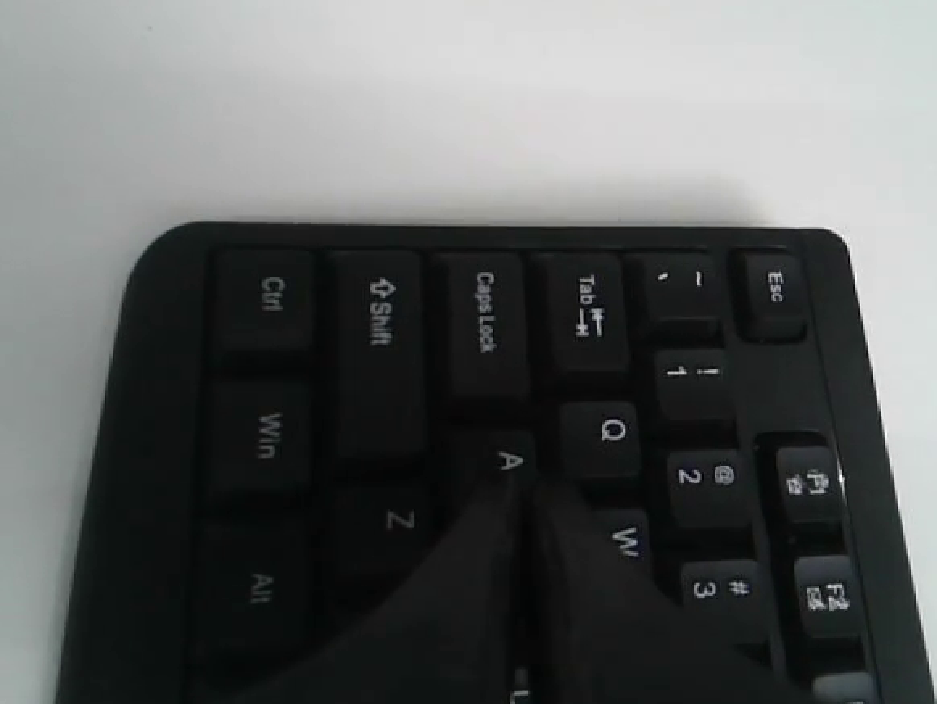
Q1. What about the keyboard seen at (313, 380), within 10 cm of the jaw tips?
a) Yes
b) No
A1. a

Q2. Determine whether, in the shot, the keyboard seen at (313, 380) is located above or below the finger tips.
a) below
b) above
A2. b

